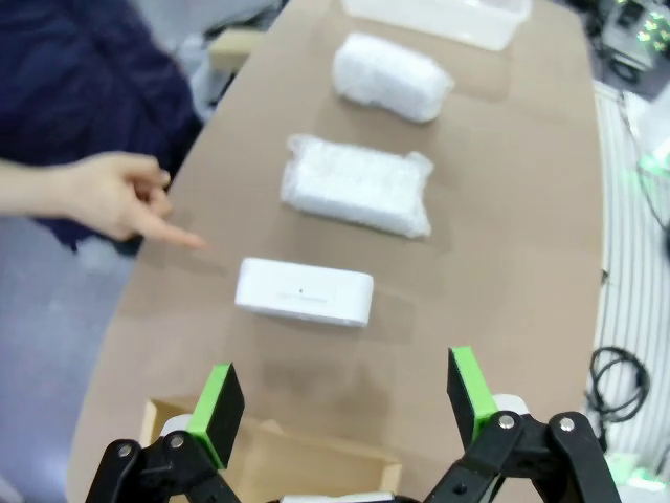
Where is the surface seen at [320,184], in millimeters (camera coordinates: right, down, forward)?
(-20, -80, 417)

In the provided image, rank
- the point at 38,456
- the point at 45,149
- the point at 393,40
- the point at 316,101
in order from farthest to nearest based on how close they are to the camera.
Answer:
1. the point at 38,456
2. the point at 393,40
3. the point at 316,101
4. the point at 45,149

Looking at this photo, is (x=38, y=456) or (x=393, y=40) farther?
(x=38, y=456)

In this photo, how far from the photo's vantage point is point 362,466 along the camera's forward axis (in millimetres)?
375

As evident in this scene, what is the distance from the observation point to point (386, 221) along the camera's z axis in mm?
423

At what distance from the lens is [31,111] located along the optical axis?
33.3cm

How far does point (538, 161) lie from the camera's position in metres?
0.487

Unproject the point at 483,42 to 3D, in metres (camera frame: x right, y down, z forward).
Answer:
(0.246, -0.367, 0.547)

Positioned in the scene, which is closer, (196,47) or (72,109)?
(72,109)

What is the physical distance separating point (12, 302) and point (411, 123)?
1973 millimetres

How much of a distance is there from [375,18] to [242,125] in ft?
1.023

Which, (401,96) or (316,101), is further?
(316,101)

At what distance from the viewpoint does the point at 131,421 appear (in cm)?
38.6

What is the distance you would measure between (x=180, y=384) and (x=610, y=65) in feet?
9.018

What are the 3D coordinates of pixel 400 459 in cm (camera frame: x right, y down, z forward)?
(6.7, 22.2, 37.6)

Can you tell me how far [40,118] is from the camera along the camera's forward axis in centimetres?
34.8

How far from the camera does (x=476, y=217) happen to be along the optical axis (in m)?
0.461

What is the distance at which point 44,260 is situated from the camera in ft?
4.705

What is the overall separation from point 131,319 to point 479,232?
45.1 centimetres

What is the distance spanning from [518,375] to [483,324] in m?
0.077

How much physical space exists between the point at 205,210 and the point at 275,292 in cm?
18.2

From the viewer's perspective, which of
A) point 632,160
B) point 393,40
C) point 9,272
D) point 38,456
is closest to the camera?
point 393,40

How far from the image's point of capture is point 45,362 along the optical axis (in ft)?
4.205
